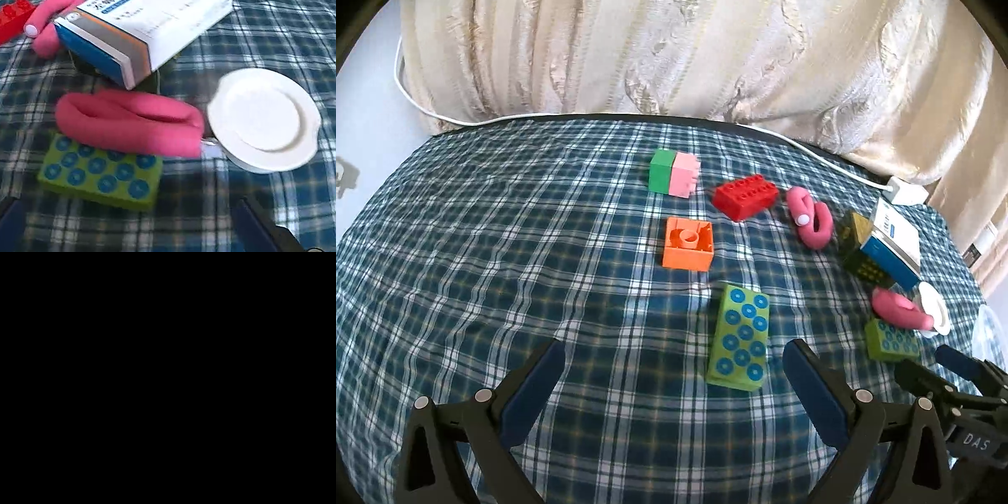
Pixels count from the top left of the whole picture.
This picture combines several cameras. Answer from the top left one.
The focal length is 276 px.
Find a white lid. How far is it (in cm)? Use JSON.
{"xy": [263, 120], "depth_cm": 13.3}
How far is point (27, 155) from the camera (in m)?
0.158
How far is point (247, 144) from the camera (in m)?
0.125
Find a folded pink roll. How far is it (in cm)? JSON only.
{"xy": [129, 127], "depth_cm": 12.9}
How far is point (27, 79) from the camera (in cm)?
20.0
